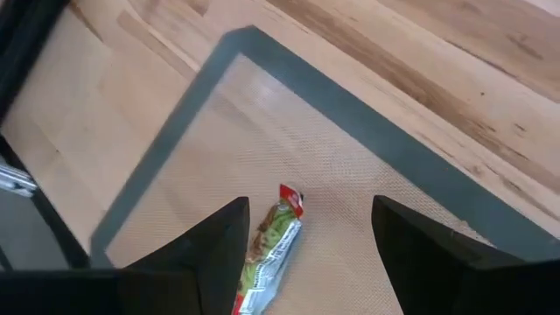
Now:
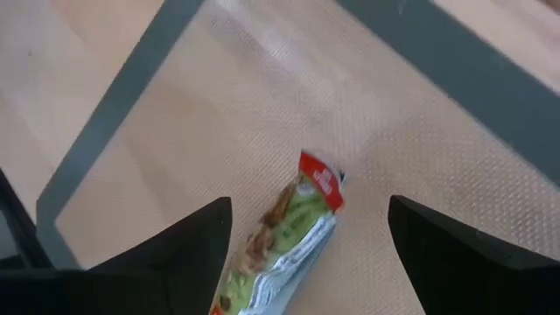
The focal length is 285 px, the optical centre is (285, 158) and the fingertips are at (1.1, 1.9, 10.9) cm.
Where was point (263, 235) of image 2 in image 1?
[259, 237]
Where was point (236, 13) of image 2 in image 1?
[233, 101]
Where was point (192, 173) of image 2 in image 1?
[208, 204]
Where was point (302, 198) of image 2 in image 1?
[280, 212]
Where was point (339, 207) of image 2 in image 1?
[301, 215]
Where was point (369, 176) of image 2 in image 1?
[320, 195]
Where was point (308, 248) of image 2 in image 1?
[287, 241]
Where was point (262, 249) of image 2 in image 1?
[259, 246]
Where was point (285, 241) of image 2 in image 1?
[272, 239]
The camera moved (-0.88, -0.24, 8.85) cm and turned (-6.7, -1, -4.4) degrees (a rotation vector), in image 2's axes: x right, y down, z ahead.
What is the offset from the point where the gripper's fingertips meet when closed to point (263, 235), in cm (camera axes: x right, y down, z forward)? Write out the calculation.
In image 1: (259, 237)
Lens distortion: small
Corrected for the turn = (259, 237) rotated by (6.7, 1, 4.4) degrees = (260, 200)
Disparity in y = 200 - 235 = -35 px
Pixels from centre = 200 - 158 = 42 px
Depth = (focal length * move down - pixels from centre * move ahead) / disparity = (285 * (-0.24) - 42 * 8.85) / (-35) = (-68.4 - 371.7) / (-35) = -440.1 / (-35) = 12.6 cm
Right of the camera = (x - centre x) * depth / focal length = (263 - 285) * 12.6 / 285 = -1.0 cm
Down from the camera = (y - centre y) * depth / focal length = (235 - 158) * 12.6 / 285 = 3.4 cm
From the fingertips = (right, down, depth) - fingertips = (-1.0, 3.4, 12.6) - (1.1, 1.9, 10.9) = (-2.1, 1.5, 1.7) cm
Between the fingers? no
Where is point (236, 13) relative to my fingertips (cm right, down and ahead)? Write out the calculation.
In image 1: (233, 101)
Lens distortion: small
Corrected for the turn = (233, 101) rotated by (6.7, 1, 4.4) degrees = (243, 62)
Disparity in y = 62 - 13 = 49 px
Pixels from centre = 62 - 158 = -96 px
Depth = (focal length * move down - pixels from centre * move ahead) / disparity = (285 * (-0.24) - (-96) * 8.85) / 49 = (-68.4 - (-849.6)) / 49 = 781.2 / 49 = 15.9 cm
Right of the camera = (x - centre x) * depth / focal length = (236 - 285) * 15.9 / 285 = -2.7 cm
Down from the camera = (y - centre y) * depth / focal length = (13 - 158) * 15.9 / 285 = -8.1 cm
From the fingertips = (right, down, depth) - fingertips = (-2.7, -8.1, 15.9) - (1.1, 1.9, 10.9) = (-3.8, -10.0, 5.0) cm
Between the fingers? no
